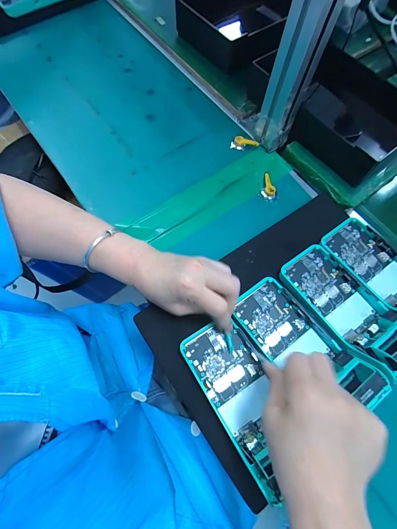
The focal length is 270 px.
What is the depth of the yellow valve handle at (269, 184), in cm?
44.1
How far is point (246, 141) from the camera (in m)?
0.464
